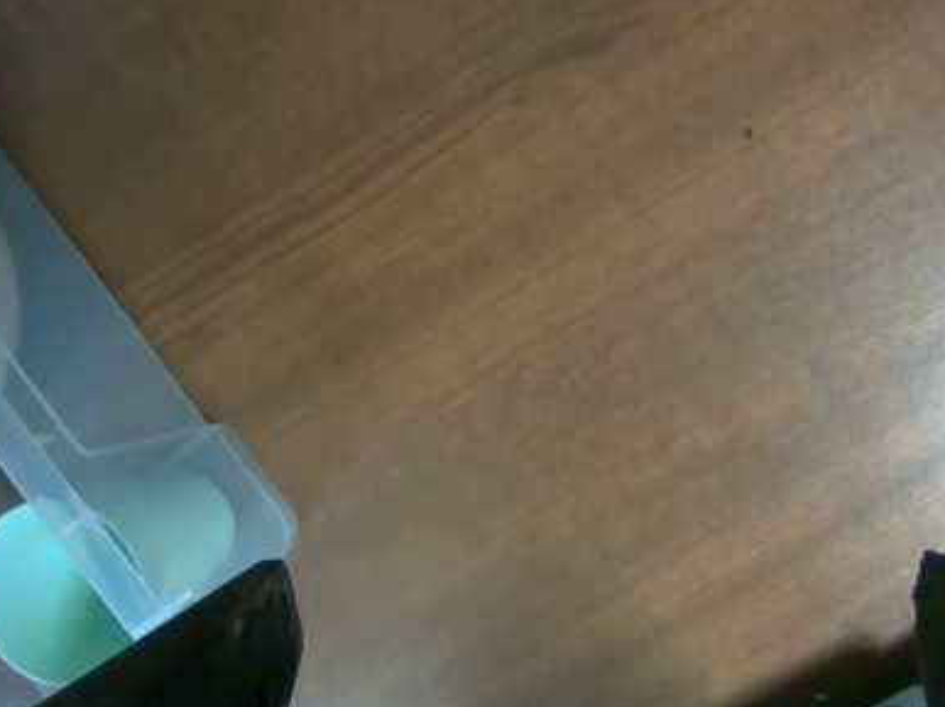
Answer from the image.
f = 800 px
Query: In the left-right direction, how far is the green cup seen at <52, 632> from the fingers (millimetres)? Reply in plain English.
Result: Measured sideways from the fingers, the position of the green cup seen at <52, 632> is 233 millimeters to the left.
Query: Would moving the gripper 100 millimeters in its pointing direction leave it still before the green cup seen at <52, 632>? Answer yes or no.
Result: Yes
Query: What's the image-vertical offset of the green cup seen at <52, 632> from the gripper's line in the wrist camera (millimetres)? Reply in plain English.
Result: To line the gripper up with the green cup seen at <52, 632> in its own frame, it must move 196 millimeters down.
